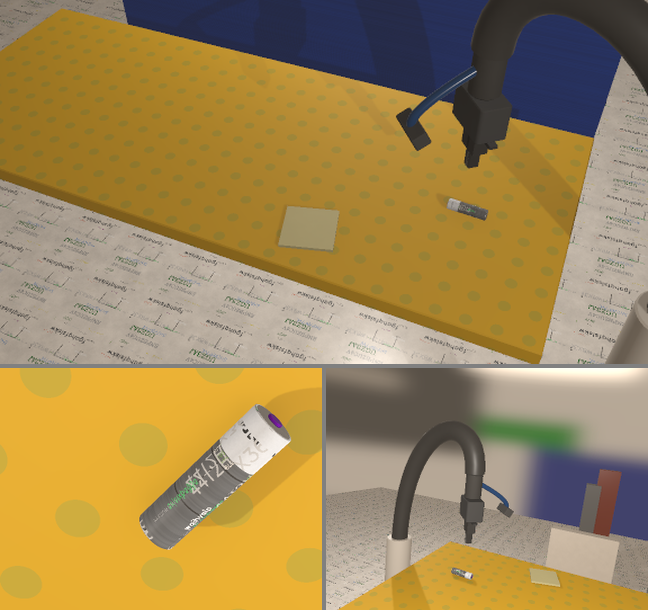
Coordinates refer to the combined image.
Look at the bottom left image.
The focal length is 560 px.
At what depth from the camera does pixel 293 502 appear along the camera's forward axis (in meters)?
0.227

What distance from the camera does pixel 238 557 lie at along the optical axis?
0.243 metres

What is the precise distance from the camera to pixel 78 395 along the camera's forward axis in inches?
8.22

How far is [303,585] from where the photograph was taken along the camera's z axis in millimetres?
249

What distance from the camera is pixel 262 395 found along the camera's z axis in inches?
8.02

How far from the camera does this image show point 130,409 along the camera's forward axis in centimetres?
21.0
